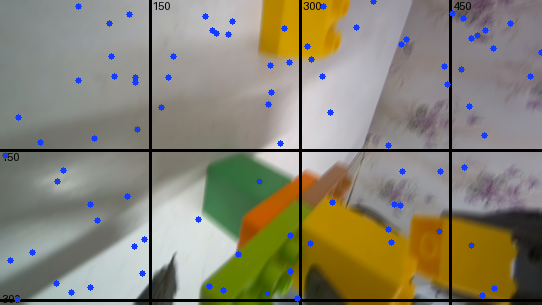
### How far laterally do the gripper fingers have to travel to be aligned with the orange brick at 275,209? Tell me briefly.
Roughly 1.6 cm to the right for the orange brick at 275,209.

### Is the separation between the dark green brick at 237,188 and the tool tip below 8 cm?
yes

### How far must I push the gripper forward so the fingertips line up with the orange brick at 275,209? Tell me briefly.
Close to 2.2 cm.

